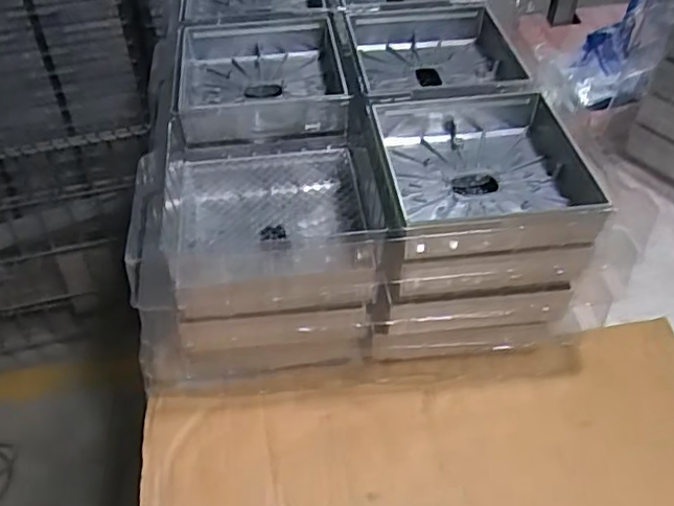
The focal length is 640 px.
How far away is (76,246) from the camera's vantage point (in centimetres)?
116.1

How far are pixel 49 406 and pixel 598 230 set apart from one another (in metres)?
1.136

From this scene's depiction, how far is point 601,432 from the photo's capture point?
47.4 centimetres

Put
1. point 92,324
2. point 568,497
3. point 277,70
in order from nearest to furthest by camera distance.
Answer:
point 568,497
point 277,70
point 92,324

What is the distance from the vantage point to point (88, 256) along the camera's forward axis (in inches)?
46.60

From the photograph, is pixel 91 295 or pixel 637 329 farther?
pixel 91 295

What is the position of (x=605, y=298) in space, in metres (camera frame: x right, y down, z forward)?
(0.186, 0.032, 0.455)

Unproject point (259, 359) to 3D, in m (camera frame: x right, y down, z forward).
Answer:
(-0.057, 0.078, 0.471)

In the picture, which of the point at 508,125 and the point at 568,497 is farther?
the point at 508,125

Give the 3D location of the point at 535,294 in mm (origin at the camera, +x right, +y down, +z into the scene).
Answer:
(141, 29, 464)

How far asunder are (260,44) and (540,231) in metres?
0.341

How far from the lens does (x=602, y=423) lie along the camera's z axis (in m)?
0.479

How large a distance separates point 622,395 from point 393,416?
17.5 cm

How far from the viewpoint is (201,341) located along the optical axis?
1.491ft

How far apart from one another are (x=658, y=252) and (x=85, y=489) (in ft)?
3.276

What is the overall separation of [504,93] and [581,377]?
23.0 cm

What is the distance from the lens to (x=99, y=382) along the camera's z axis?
4.133ft

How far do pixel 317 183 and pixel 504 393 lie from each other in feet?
0.714

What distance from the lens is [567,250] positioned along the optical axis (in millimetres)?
440

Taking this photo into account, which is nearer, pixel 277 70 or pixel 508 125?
pixel 508 125

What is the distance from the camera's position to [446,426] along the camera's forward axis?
1.546ft

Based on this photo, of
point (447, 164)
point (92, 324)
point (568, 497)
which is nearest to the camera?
point (568, 497)

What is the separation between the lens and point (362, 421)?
0.471m
